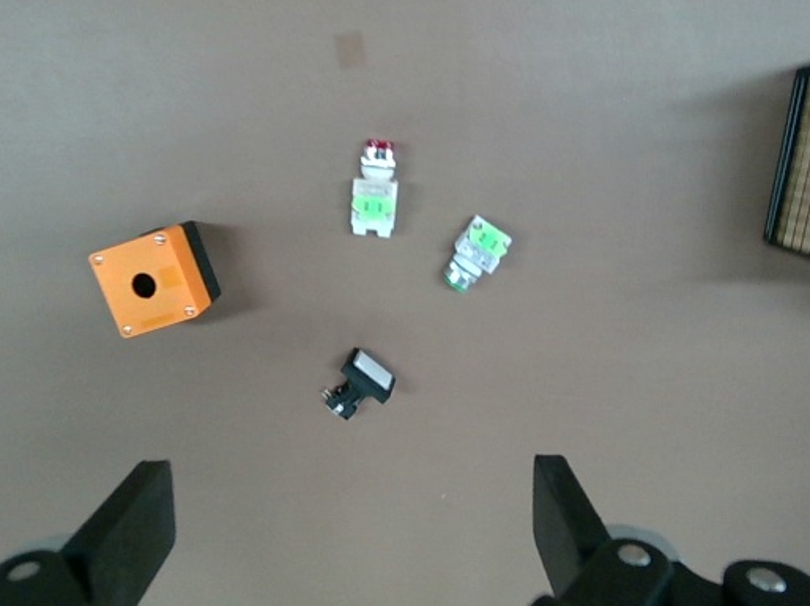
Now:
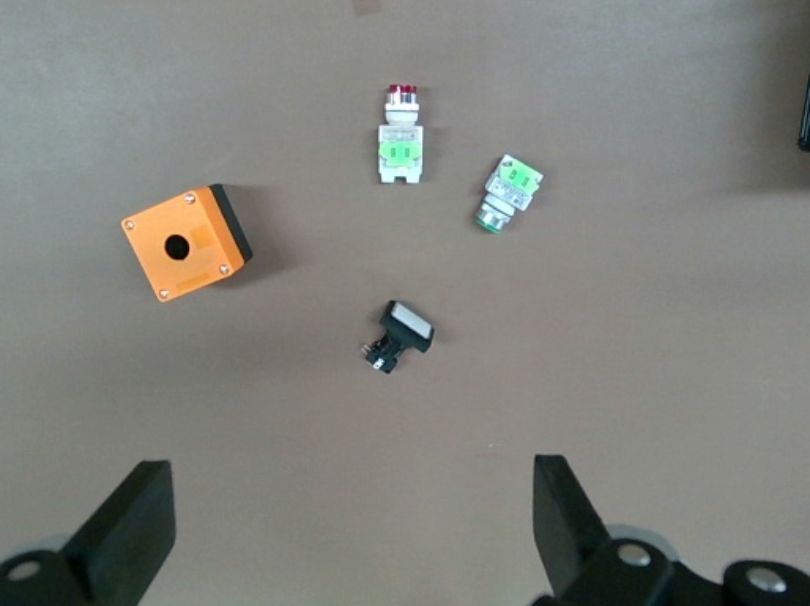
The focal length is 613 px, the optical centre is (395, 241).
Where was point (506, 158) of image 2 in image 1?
[477, 219]
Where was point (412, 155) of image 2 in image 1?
[384, 210]
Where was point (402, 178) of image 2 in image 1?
[373, 231]
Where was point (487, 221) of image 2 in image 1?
[454, 280]
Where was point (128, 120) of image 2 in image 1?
[106, 151]
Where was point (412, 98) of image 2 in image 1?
[388, 155]
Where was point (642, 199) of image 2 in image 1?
[606, 269]
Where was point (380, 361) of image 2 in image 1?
[340, 407]
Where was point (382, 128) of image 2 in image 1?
[356, 181]
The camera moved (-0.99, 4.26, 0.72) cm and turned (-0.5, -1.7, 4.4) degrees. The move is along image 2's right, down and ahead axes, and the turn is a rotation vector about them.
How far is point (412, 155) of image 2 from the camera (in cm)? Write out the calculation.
In image 1: (384, 210)
Lens distortion: small
Corrected for the turn = (384, 210) rotated by (0.5, 1.7, -4.4) degrees = (400, 205)
Parallax in y = 205 - 155 = 50 px
Pixels from centre = 205 - 241 = -36 px
Depth = (focal length * move down - pixels from centre * move ahead) / parallax = (613 * 4.26 - (-36) * 0.72) / 50 = (2611.38 - (-25.92)) / 50 = 2637.3 / 50 = 52.7 cm
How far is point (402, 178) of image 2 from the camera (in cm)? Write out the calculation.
In image 1: (373, 231)
Lens distortion: small
Corrected for the turn = (373, 231) rotated by (0.5, 1.7, -4.4) degrees = (390, 227)
Parallax in y = 227 - 178 = 49 px
Pixels from centre = 227 - 241 = -14 px
Depth = (focal length * move down - pixels from centre * move ahead) / parallax = (613 * 4.26 - (-14) * 0.72) / 49 = (2611.38 - (-10.08)) / 49 = 2621.46 / 49 = 53.5 cm
